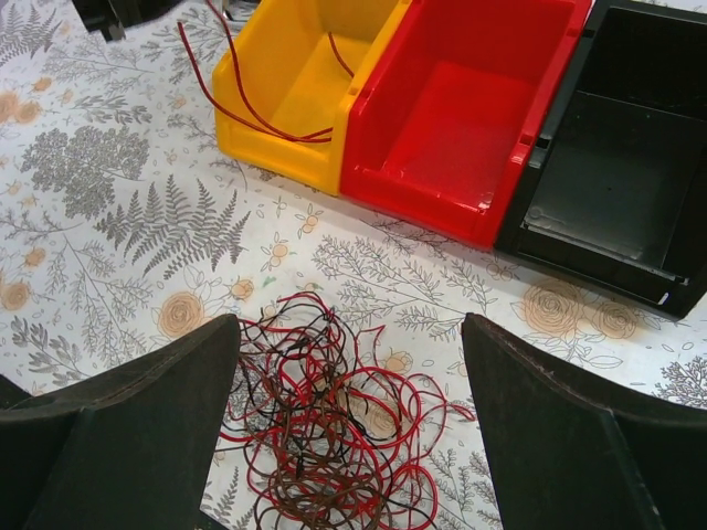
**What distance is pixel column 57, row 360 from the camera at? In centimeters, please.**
36.8 centimeters from the camera.

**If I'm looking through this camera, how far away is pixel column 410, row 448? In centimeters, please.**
Estimated at 28.9 centimeters.

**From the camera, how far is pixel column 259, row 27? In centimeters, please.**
It's about 34.8 centimeters away.

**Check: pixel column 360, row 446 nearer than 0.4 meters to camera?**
yes

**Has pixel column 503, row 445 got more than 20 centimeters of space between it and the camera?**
no

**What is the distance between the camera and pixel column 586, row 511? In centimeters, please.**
Somewhere near 7.2 centimeters.

